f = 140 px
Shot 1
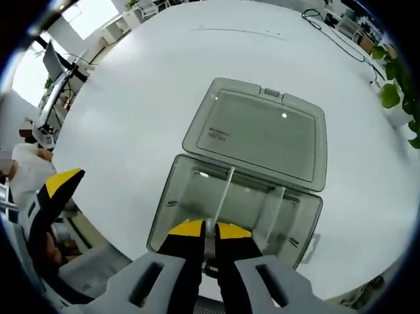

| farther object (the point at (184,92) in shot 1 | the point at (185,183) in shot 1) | the point at (184,92) in shot 1 |
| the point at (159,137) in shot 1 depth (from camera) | 197 mm |
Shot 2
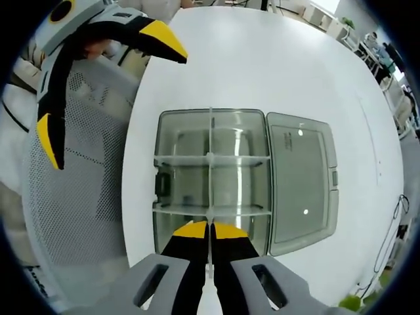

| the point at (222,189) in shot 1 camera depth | 165 mm |
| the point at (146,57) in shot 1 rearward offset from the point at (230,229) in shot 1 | 174 mm |
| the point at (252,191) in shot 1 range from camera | 159 mm |
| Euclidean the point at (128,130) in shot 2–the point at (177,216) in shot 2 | 153 mm |
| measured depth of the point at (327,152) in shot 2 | 142 mm |
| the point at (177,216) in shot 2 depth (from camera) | 163 mm |
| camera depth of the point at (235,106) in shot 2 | 190 mm |
